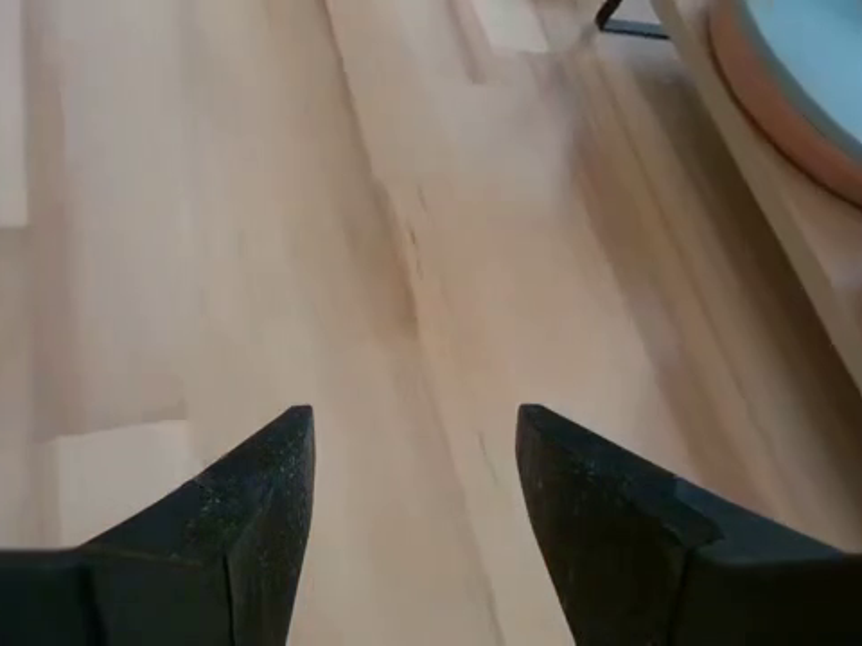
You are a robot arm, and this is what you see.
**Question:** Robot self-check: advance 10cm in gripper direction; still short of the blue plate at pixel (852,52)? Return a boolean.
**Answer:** true

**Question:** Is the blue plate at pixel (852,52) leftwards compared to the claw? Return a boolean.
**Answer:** false

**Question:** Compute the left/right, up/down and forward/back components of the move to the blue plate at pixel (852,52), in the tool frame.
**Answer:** right 26.0cm, then up 8.5cm, then forward 26.2cm

